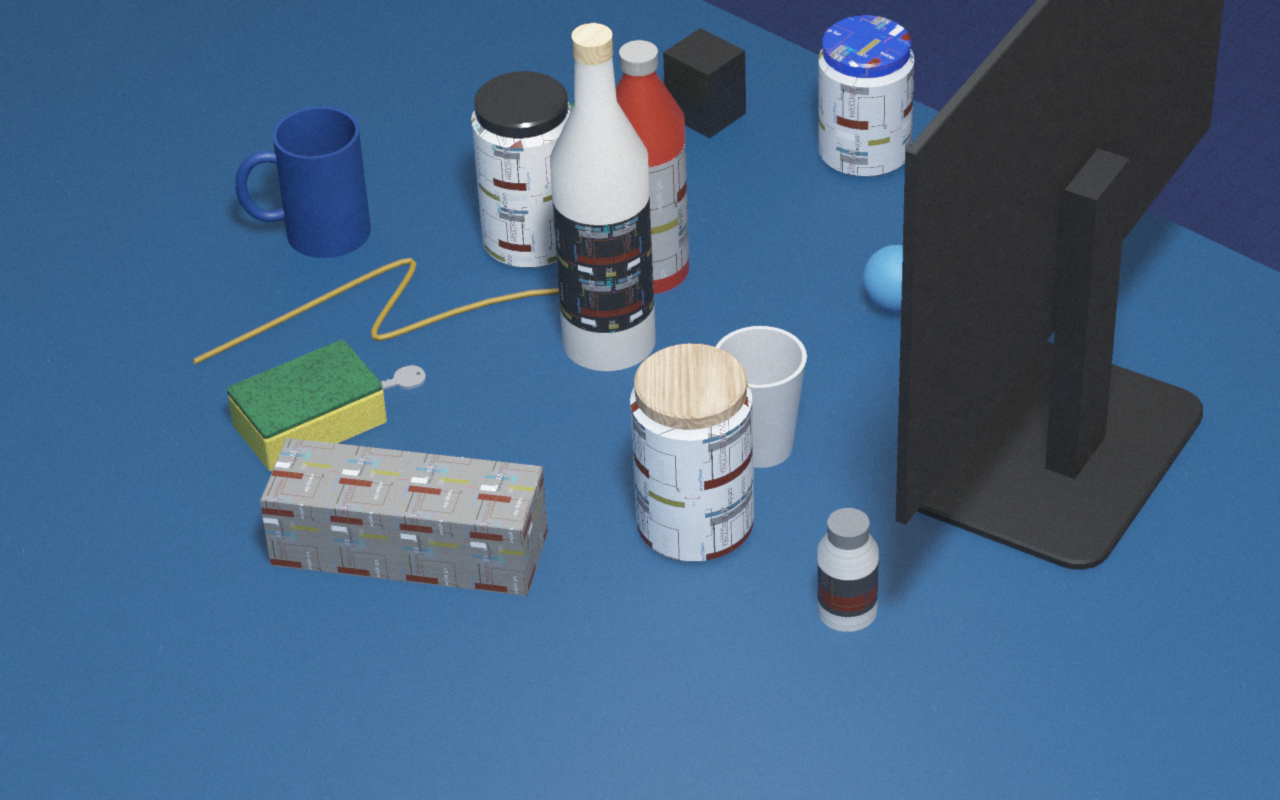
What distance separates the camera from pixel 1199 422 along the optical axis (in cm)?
241.7

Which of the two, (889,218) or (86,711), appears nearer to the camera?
(86,711)

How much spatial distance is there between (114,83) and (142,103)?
43mm

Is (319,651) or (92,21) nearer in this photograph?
(319,651)

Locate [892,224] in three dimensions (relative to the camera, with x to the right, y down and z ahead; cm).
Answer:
(21.3, -14.8, 262.2)

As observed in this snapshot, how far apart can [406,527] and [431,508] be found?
0.92 inches

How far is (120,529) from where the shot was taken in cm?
237.8

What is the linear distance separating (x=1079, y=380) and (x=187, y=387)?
28.24 inches

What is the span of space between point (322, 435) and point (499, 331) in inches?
7.58

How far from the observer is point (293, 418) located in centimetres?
240.5

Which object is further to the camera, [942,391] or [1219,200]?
[1219,200]

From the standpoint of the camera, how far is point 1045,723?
2.196m

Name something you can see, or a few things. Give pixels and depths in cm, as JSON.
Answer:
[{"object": "bottle", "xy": [847, 572], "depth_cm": 222.9}, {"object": "monitor", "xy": [1039, 265], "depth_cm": 220.9}]

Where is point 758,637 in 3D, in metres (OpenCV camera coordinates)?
(0.087, 0.173, 2.269)

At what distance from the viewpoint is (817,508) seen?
7.768 ft

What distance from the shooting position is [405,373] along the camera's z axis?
98.31 inches

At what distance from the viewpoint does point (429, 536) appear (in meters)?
2.286

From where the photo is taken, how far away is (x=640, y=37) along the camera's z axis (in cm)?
283.8
